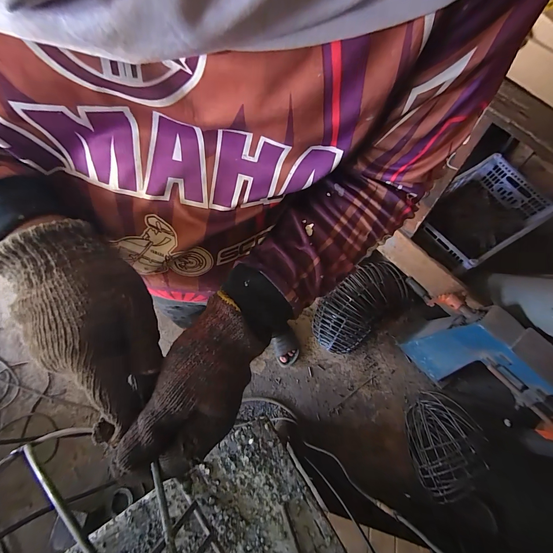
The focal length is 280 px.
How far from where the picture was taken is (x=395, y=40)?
140mm

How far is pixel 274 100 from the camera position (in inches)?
6.20

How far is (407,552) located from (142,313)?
871 millimetres

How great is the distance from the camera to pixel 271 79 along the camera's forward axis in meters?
0.149

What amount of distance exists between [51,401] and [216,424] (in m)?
1.290

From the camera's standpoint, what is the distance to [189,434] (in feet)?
0.662

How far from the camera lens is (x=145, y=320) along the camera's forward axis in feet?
0.709

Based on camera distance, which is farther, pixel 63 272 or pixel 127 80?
pixel 63 272

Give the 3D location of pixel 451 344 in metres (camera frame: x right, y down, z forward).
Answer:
(0.544, 0.212, 0.866)

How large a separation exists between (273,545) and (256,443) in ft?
0.240

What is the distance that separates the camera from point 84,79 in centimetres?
14.6

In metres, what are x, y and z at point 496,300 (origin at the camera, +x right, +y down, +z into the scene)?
(0.689, 0.076, 0.871)

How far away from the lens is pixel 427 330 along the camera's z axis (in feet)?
3.613

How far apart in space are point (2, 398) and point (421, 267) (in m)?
1.726

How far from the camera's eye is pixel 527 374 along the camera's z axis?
28.04 inches

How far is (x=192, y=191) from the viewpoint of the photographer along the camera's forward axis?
9.00 inches

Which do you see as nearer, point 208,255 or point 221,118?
point 221,118

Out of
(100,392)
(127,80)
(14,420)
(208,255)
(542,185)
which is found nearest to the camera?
(127,80)

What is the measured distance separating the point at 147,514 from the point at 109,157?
29.4cm

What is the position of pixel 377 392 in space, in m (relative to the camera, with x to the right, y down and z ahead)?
(0.386, 0.444, 1.068)

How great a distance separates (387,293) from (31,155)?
3.606 feet

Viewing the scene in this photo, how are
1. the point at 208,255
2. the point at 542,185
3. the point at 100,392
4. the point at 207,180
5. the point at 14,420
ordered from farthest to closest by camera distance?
the point at 542,185 > the point at 14,420 > the point at 208,255 > the point at 207,180 > the point at 100,392

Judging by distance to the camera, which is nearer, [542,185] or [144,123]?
[144,123]
